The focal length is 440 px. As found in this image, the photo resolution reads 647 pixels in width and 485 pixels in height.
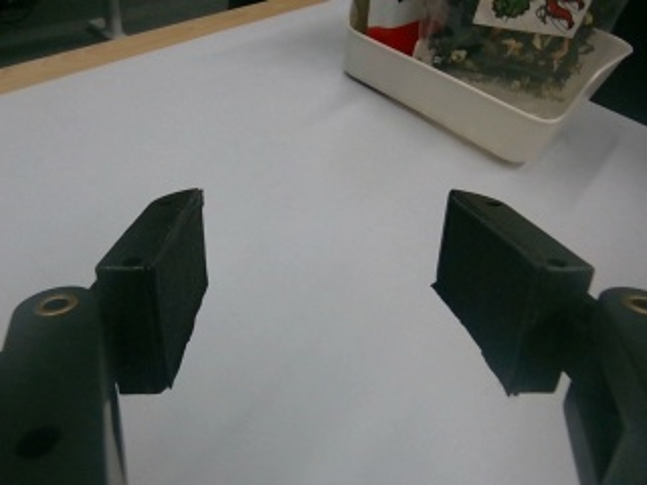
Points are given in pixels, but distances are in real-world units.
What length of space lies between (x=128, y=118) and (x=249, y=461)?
0.935 ft

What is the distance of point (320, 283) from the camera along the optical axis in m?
0.277

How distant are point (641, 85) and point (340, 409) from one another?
547 mm

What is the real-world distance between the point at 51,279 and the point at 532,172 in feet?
1.295

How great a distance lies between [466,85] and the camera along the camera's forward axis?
386 millimetres

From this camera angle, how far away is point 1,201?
0.270 meters

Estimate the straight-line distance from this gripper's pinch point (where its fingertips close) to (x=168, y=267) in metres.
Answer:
0.040

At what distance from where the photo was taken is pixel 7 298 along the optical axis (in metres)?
0.227

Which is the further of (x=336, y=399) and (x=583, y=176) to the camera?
(x=583, y=176)

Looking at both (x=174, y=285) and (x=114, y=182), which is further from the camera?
(x=114, y=182)

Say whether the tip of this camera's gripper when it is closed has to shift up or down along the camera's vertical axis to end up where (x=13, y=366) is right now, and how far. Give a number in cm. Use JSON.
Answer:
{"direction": "down", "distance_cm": 2.2}

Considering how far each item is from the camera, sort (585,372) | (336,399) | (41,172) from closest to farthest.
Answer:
(585,372), (336,399), (41,172)

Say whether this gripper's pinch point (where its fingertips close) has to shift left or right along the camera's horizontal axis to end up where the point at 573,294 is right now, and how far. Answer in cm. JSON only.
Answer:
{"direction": "right", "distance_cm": 4.6}

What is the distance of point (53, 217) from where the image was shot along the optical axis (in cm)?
27.0

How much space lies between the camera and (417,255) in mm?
310

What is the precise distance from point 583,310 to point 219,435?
17.6 cm

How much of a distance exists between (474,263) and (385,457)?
0.154m

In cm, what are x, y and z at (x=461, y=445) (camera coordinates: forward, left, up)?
(22.7, -7.0, -10.4)

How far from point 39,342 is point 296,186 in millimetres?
280

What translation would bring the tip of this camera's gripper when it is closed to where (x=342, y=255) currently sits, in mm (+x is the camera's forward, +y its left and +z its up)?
(189, -14, -13)

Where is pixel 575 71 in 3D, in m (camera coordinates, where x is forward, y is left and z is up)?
(0.435, -0.241, 0.165)

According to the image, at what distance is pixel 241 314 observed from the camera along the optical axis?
25.1 cm

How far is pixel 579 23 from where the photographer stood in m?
0.394

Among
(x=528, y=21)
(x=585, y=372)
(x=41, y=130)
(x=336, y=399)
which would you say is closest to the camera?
(x=585, y=372)

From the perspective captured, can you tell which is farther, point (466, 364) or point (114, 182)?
point (114, 182)

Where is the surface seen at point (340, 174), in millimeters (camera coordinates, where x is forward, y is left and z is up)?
(355, -13, 55)

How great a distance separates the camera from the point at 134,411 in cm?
20.3
